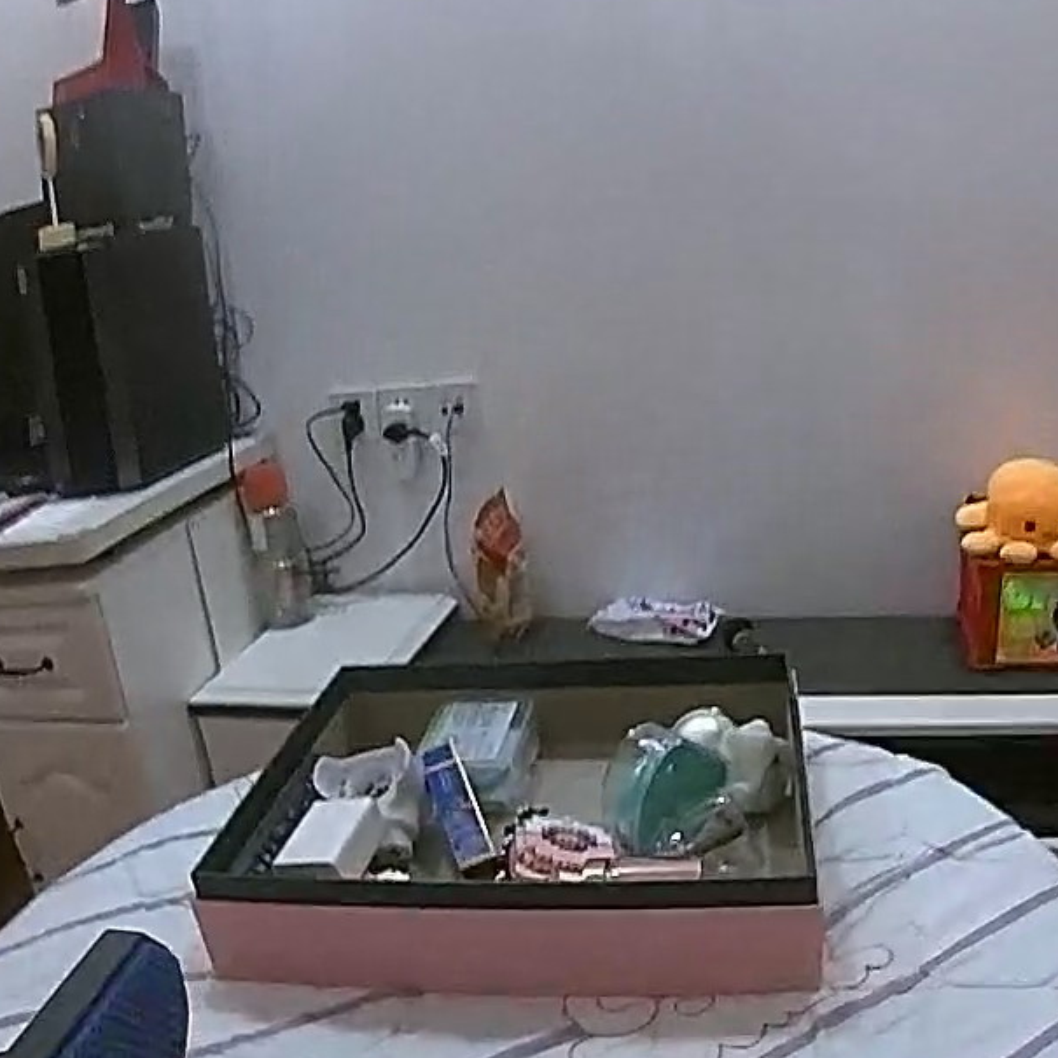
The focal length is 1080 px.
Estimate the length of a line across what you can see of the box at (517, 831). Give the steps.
True size ≈ 30.6 cm
Edge pixels: (212, 843), (808, 821)
Size in the image = √((808 − 212)² + (843 − 821)²) = 596 px
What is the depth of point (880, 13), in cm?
133.1
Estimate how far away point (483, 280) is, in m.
1.560
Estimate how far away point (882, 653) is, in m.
1.521
